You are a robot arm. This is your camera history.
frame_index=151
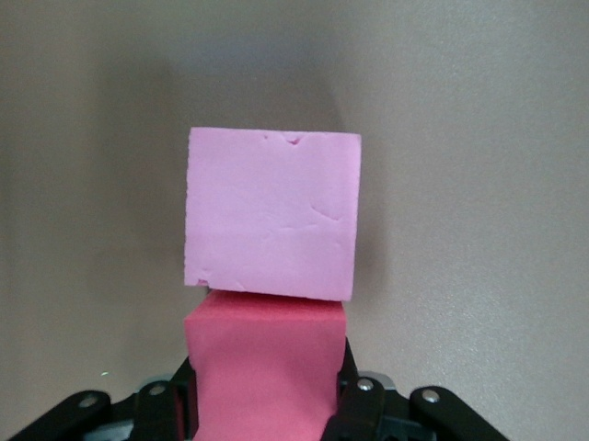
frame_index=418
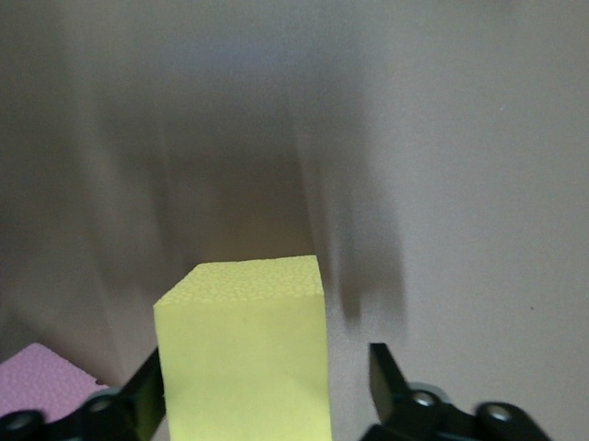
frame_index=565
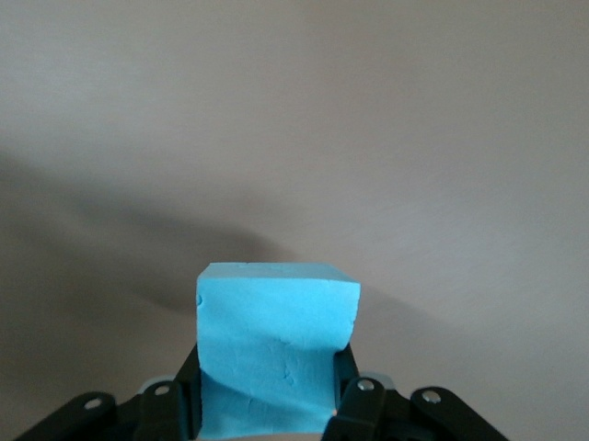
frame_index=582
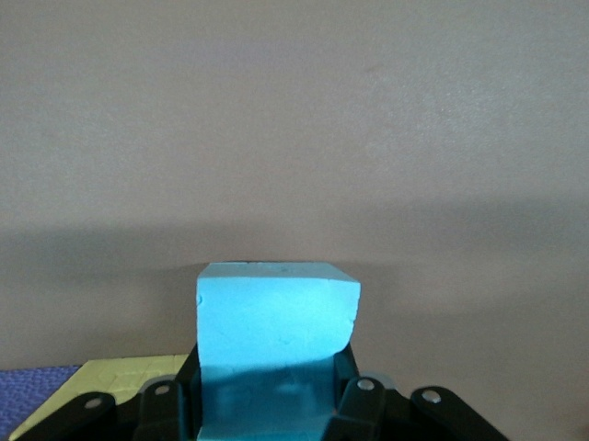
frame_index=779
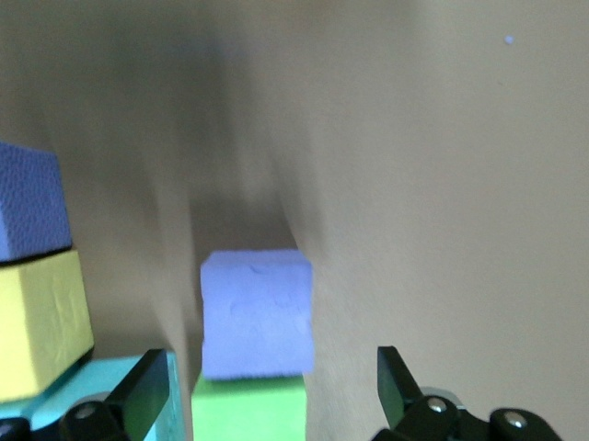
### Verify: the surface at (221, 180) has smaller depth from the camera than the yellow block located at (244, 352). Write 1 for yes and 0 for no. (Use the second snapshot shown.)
0

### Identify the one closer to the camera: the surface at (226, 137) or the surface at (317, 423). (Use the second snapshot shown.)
The surface at (317, 423) is the nearer one.

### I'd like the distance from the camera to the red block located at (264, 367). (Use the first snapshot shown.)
126 millimetres.

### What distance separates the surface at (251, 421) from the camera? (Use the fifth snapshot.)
Roughly 180 millimetres from the viewpoint.

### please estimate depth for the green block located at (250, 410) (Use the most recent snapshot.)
I'd say 180 millimetres.

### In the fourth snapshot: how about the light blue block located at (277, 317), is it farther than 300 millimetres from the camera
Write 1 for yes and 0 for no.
0

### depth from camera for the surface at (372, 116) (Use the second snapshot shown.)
It's about 166 millimetres away.

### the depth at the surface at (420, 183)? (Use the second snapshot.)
I'd say 170 millimetres.

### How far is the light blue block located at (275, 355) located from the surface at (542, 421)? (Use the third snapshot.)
The distance is about 254 millimetres.

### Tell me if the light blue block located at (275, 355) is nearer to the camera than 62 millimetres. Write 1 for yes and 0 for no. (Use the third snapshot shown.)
0

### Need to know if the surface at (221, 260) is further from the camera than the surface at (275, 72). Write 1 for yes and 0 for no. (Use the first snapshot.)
0

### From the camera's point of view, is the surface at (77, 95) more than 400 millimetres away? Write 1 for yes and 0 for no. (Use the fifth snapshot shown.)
0

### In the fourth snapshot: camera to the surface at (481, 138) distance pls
I'd estimate 191 millimetres.

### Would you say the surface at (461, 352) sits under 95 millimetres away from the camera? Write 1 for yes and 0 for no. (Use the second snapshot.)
0

